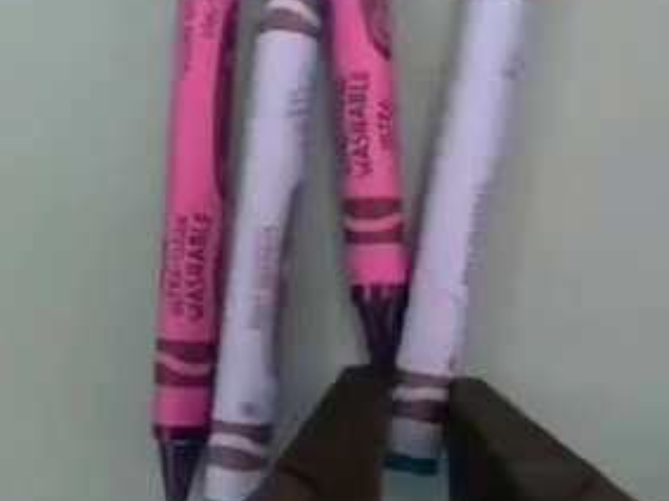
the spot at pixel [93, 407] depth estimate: 10.3 centimeters
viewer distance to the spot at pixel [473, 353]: 10.5 centimeters
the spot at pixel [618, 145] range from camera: 10.6 centimeters
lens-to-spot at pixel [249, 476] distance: 9.7 centimeters
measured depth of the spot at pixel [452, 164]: 10.2 centimeters
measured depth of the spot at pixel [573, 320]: 10.4 centimeters
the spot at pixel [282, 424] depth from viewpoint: 10.3 centimeters
